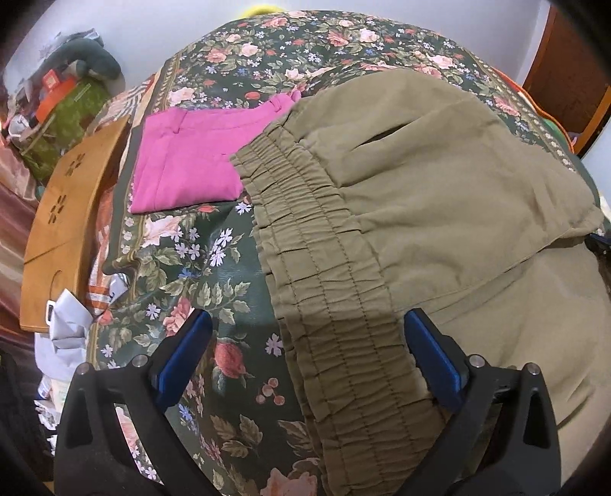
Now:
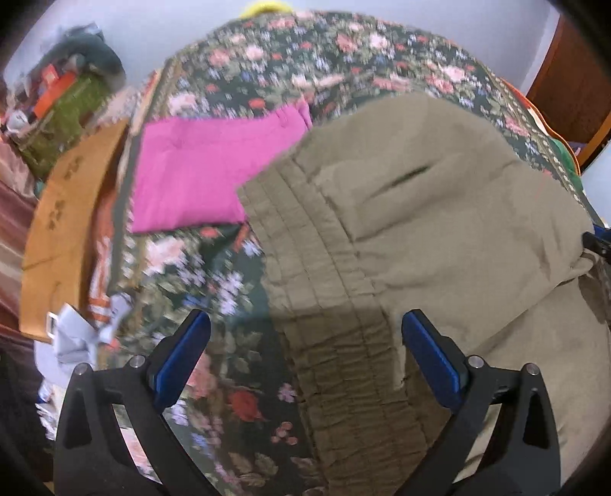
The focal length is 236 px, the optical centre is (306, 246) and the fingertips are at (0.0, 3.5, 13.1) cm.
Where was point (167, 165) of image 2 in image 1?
[165, 150]
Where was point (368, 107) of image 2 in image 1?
[352, 80]
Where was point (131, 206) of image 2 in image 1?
[131, 189]
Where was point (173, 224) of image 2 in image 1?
[172, 203]
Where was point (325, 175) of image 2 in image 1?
[313, 137]
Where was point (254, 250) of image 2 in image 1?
[245, 208]
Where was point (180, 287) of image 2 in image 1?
[175, 260]
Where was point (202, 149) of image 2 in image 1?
[199, 135]
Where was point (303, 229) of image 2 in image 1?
[290, 179]
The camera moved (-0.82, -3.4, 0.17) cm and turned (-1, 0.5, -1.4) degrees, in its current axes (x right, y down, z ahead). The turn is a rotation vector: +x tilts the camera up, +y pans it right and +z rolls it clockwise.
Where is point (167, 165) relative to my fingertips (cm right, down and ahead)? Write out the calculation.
Match in image 1: (165, 150)
Lens distortion: too large to triangulate
Depth by eye ~ 24.4 cm
Right of the camera ~ -17.5 cm
Down from the camera ~ -10.1 cm
Offset = (right, down, depth) - fingertips = (-17.5, -10.1, 24.4) - (0.0, 3.5, 13.1) = (-17.5, -13.6, 11.3) cm
Between the fingers? no
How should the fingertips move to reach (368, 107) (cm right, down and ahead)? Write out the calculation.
Match in image 1: (352, 80)
Lens distortion: too large to triangulate
Depth by eye ~ 16.1 cm
Right of the camera ~ 5.0 cm
Down from the camera ~ -11.2 cm
Offset = (right, down, depth) - fingertips = (5.0, -11.2, 16.1) - (0.0, 3.5, 13.1) = (5.0, -14.7, 3.0) cm
Between the fingers? no
